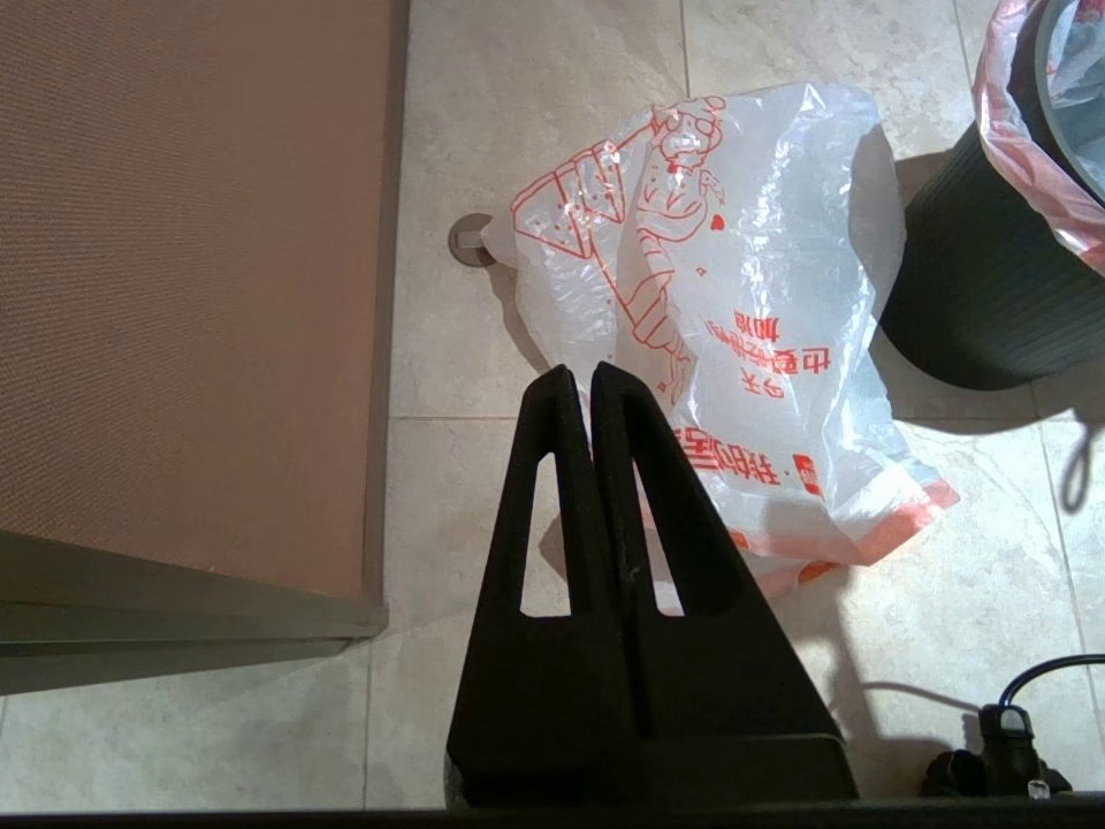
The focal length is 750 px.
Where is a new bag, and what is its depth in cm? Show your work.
Position in the image: (736, 301)
Edge pixels: (630, 123), (887, 554)
Size in pixels = √((887 - 630)² + (554 - 123)²) = 502 px
Physical size ≈ 40.6 cm
Depth = focal length × physical size / size in pixels = 750 × 40.6 / 502 = 60.7 cm
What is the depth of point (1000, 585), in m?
0.659
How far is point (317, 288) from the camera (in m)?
0.494
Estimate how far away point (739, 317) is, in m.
0.627
